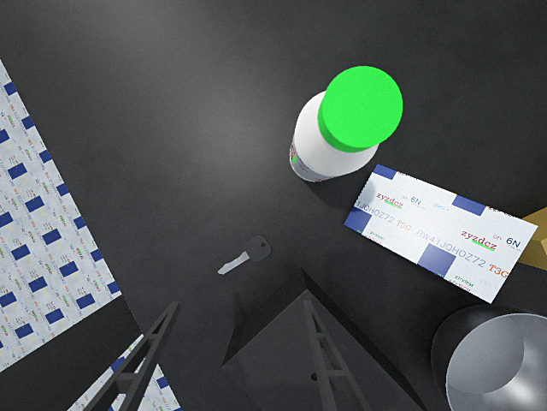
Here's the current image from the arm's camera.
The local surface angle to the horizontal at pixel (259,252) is 0°.
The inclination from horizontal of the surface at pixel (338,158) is 69°.
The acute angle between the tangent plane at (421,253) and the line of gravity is 64°.
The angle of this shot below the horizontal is 87°.
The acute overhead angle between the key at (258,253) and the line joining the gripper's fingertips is 33°.
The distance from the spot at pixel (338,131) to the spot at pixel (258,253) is 15.2 centimeters.
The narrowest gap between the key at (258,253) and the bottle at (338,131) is 6.2 centimeters.
